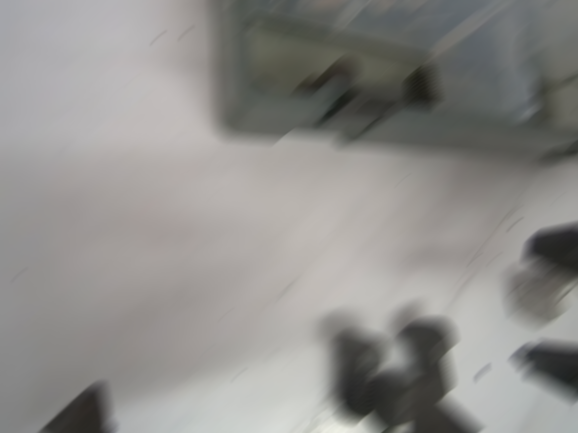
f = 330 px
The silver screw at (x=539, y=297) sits 222 mm from the camera.
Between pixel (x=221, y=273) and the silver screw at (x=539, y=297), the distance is 199 mm.
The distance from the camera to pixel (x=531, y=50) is 236 mm.
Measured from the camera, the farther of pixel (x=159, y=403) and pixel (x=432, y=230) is pixel (x=432, y=230).
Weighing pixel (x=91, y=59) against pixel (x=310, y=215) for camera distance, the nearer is pixel (x=91, y=59).
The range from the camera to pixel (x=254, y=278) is 157 mm.
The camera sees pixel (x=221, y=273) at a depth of 150 mm.
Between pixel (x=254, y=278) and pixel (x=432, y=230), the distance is 119 mm.
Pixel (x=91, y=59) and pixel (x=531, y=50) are 267 mm apart.
